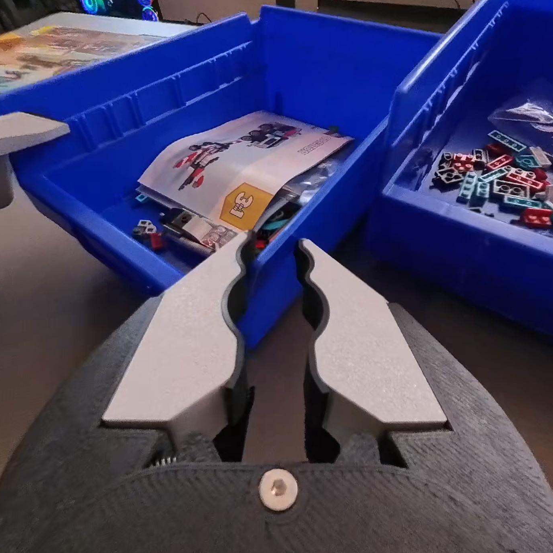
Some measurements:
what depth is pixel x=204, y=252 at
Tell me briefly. 23.9 centimetres, roughly.
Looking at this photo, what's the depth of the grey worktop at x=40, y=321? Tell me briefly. Estimated at 24.3 centimetres.
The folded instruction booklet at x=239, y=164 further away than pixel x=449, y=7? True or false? false
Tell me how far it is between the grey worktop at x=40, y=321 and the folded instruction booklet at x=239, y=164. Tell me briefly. Roughly 19.4 centimetres in a straight line.
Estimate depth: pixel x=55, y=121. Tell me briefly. Approximately 21.6 centimetres.
